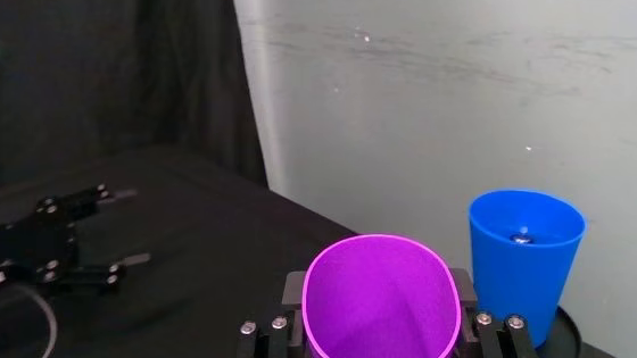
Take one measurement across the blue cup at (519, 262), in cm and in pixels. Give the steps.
Actual size ≈ 5.2 cm
Edges: (471, 245), (566, 279)
Size in the image = √((566 − 471)² + (279 − 245)²) = 101 px
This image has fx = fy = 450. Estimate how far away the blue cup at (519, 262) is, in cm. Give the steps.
Distance = focal length × actual size ÷ size in the image = 450 × 5.2 ÷ 101 = 23.2 cm
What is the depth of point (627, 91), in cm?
56.9
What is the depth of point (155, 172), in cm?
74.7
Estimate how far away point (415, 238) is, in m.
0.908
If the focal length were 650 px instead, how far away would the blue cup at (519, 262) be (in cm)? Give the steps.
Distance = focal length × actual size ÷ size in the image = 650 × 5.2 ÷ 101 = 33.5 cm
